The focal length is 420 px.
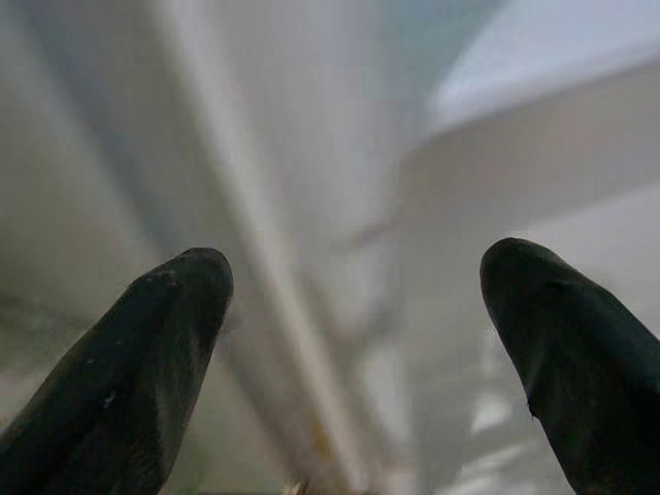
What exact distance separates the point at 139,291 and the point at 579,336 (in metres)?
0.072

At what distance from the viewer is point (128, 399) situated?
5.9 centimetres

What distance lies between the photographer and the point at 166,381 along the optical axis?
0.068 m

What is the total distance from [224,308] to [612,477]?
78mm

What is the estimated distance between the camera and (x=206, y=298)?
0.084 meters

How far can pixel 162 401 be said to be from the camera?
6.7 centimetres

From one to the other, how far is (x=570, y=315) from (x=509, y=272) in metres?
0.022

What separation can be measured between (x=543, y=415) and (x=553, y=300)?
0.023 meters

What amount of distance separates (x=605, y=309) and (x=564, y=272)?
1.2cm

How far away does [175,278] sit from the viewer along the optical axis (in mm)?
76

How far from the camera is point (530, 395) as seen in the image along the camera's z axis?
8.2cm

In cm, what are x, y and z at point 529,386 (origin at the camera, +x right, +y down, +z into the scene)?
(3.8, 2.7, 8.2)

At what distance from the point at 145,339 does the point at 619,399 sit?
68 mm

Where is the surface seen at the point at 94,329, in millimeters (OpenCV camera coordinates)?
(-38, 13, 65)

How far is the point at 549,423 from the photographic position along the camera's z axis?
7.6cm

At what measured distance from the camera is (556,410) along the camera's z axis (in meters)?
0.072

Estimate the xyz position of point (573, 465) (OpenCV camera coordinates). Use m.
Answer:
(0.040, 0.037, 0.070)

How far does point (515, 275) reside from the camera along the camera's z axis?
8.6 centimetres
